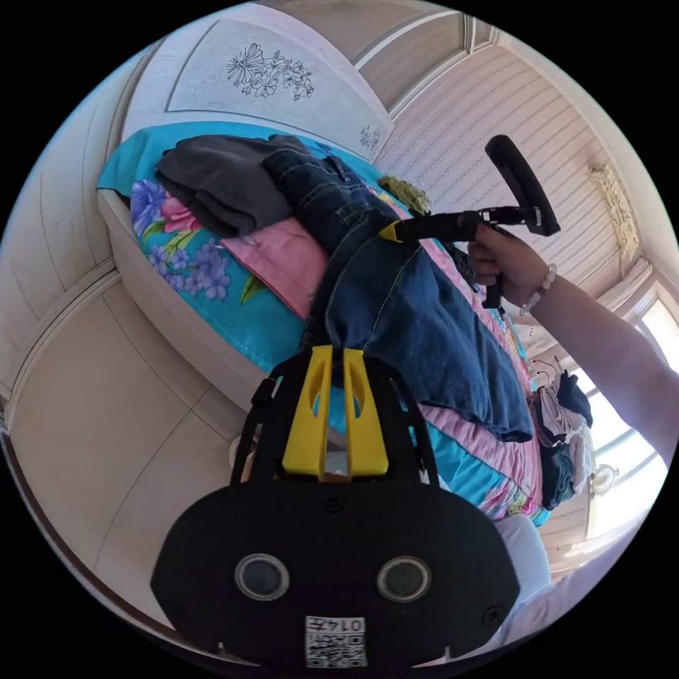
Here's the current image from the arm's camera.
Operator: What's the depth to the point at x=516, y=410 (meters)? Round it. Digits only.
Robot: 0.34
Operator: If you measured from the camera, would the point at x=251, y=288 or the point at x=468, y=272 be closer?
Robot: point at x=251, y=288
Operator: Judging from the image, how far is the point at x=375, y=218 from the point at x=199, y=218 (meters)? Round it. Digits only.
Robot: 0.26
